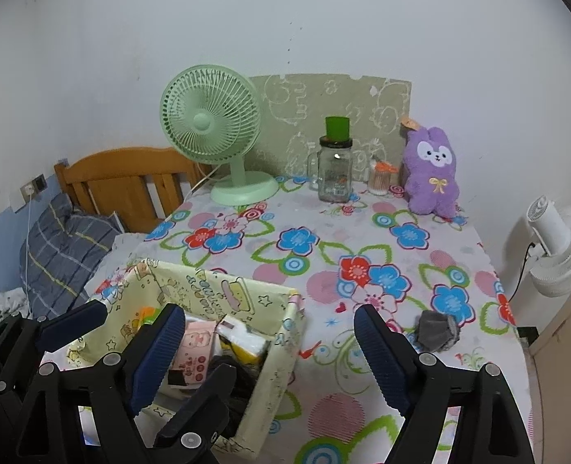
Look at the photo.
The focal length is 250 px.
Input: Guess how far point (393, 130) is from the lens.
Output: About 22.3 inches.
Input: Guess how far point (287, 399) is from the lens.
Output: About 8.8 inches.
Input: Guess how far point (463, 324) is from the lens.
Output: About 10.8 inches.
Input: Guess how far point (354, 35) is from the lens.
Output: About 17.7 inches.
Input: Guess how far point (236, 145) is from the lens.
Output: About 18.7 inches.
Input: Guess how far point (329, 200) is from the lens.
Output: About 22.1 inches.
